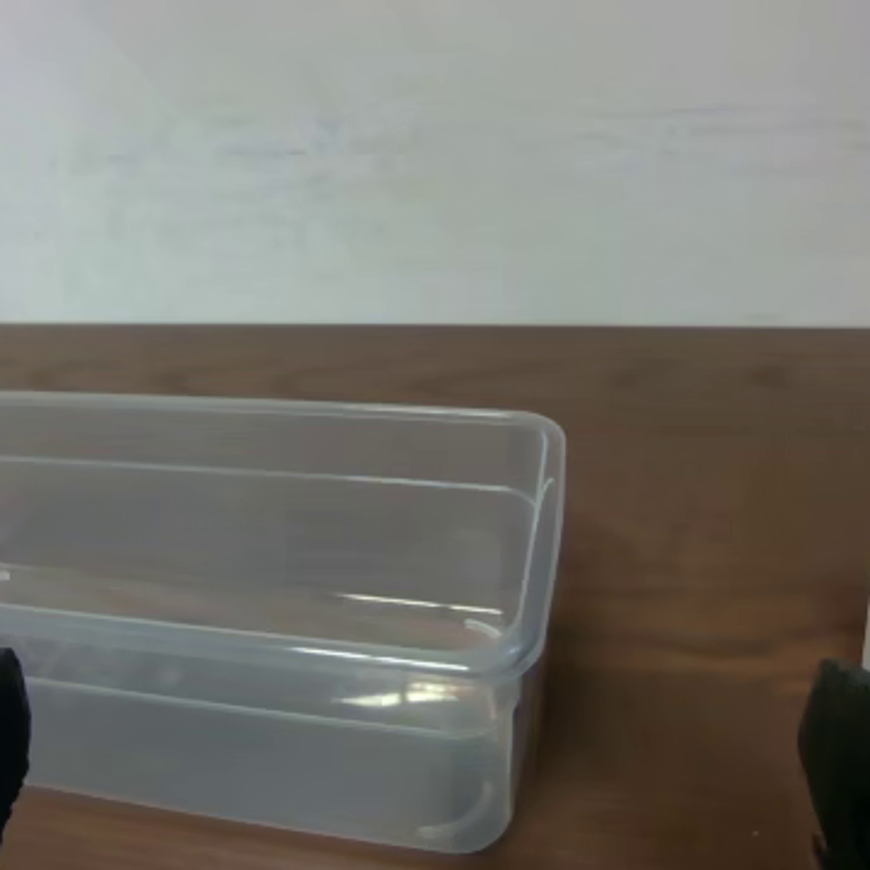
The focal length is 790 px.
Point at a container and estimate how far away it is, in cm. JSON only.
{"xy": [257, 569], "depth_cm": 35.9}
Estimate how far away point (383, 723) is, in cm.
21.8
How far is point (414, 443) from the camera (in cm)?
31.0
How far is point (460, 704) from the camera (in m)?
0.209
